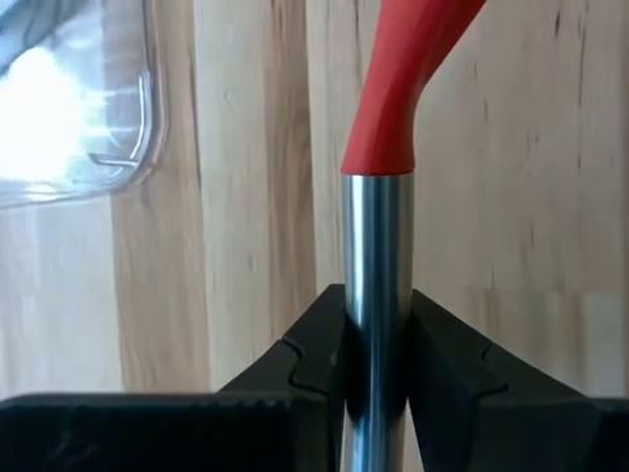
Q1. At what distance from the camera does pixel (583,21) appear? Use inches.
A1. Looking through the camera, pixel (583,21) is about 4.3 inches away.

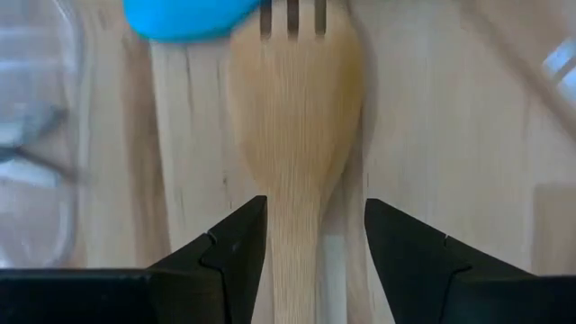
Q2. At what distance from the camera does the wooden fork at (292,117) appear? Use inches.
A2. Looking through the camera, the wooden fork at (292,117) is about 5.2 inches away.

